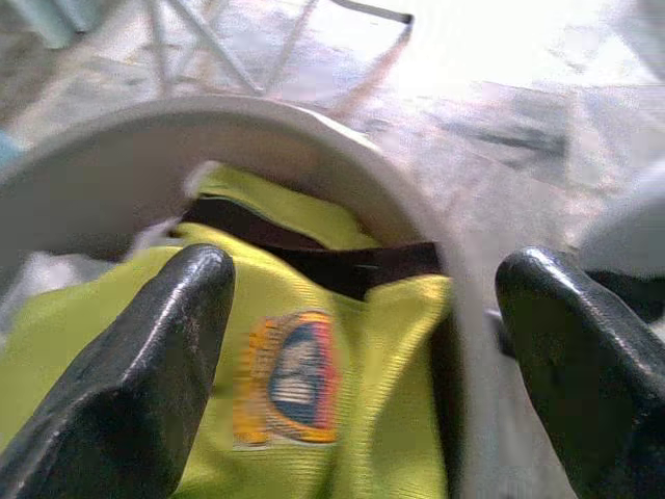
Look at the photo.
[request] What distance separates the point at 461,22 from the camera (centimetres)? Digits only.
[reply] 102.0
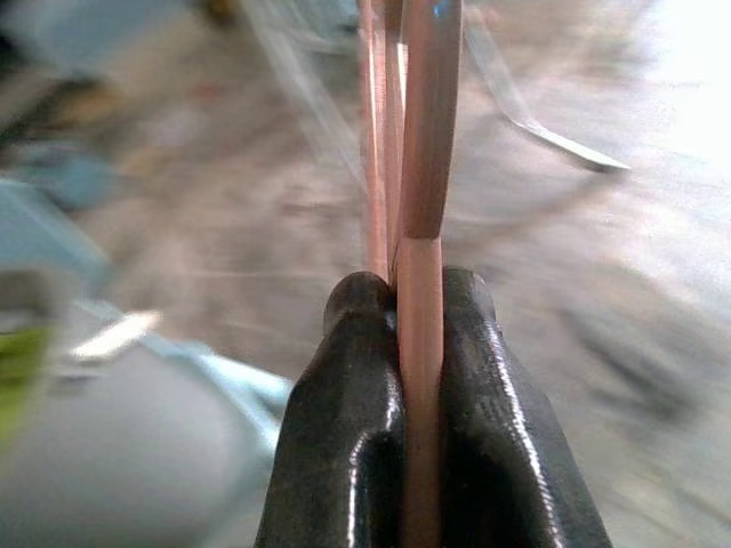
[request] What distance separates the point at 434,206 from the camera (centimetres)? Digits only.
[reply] 6.9
